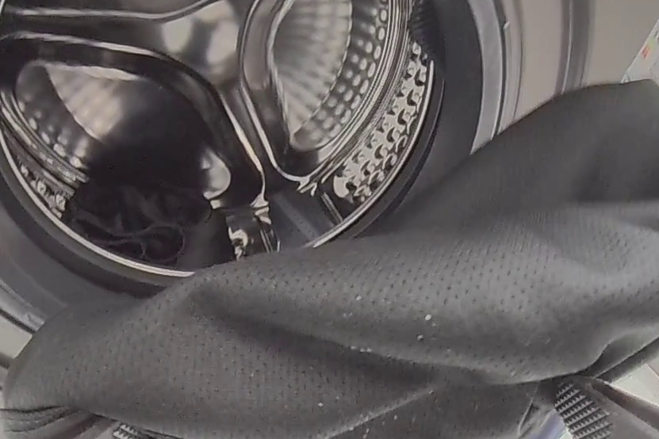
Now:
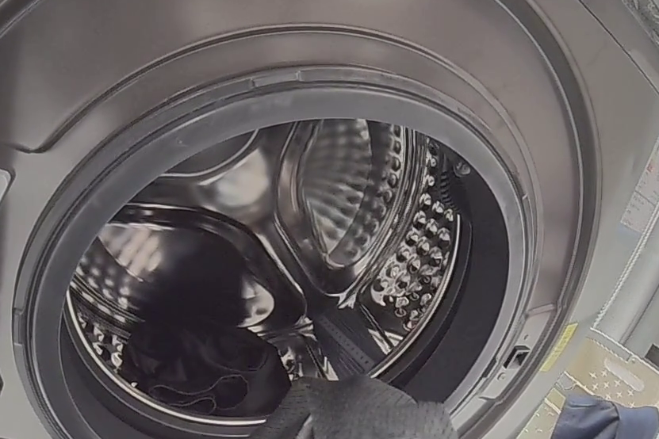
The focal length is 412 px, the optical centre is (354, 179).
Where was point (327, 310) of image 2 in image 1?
[285, 190]
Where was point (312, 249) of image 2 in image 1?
[277, 122]
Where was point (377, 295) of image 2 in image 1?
[339, 183]
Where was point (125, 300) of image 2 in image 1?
[77, 161]
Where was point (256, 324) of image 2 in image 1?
[211, 199]
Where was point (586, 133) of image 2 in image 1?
out of view
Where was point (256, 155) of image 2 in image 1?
[229, 5]
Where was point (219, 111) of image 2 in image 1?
out of view
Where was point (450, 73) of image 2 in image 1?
out of view
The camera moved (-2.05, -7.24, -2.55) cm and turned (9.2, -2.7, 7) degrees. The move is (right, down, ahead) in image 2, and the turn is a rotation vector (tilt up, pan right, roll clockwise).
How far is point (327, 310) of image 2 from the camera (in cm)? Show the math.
Same point in image 1: (285, 190)
Lens distortion: small
Corrected for the turn = (285, 190) rotated by (-9.2, 2.7, -7) degrees = (310, 264)
Parallax in y = 264 - 310 = -46 px
Pixels from centre = 264 - 179 = 85 px
Depth = (focal length * move down - pixels from centre * move ahead) / parallax = (412 * (-7.24) - 85 * (-2.55)) / (-46) = (-2982.88 - (-216.75)) / (-46) = -2766.13 / (-46) = 60.1 cm
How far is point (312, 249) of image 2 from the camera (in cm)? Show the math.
Same point in image 1: (277, 122)
Lens distortion: small
Corrected for the turn = (277, 122) rotated by (-9.2, 2.7, -7) degrees = (295, 197)
Parallax in y = 197 - 249 = -52 px
Pixels from centre = 197 - 179 = 18 px
Depth = (focal length * move down - pixels from centre * move ahead) / parallax = (412 * (-7.24) - 18 * (-2.55)) / (-52) = (-2982.88 - (-45.9)) / (-52) = -2936.98 / (-52) = 56.5 cm
